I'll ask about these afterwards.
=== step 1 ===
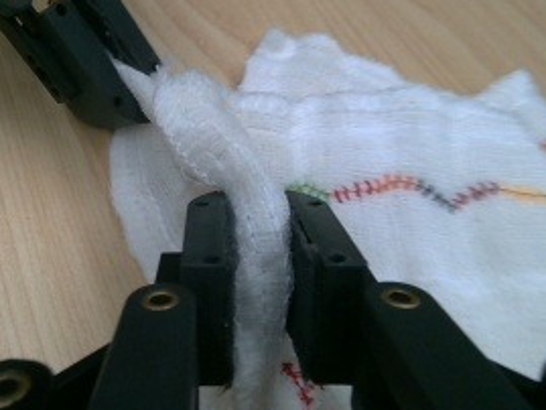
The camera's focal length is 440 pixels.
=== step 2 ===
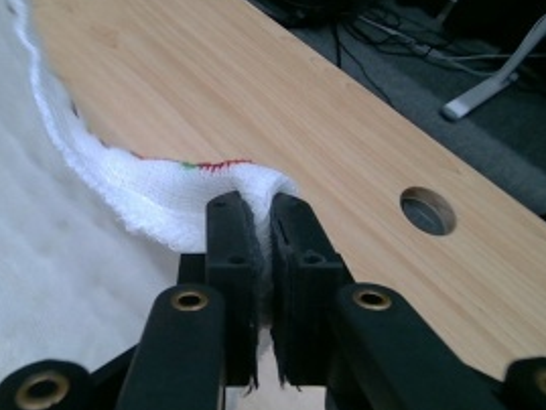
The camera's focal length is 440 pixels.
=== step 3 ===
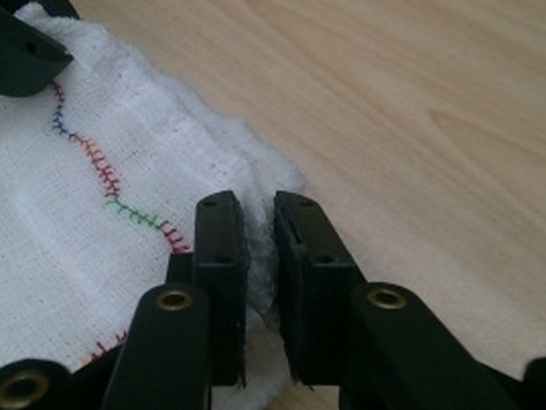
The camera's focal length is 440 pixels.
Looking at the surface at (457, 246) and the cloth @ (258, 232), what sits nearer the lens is the cloth @ (258, 232).
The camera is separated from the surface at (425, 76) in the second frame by 1791mm.
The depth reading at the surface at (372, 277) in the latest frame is 120mm.
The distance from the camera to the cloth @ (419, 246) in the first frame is 140mm.
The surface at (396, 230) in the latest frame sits 126mm from the camera.
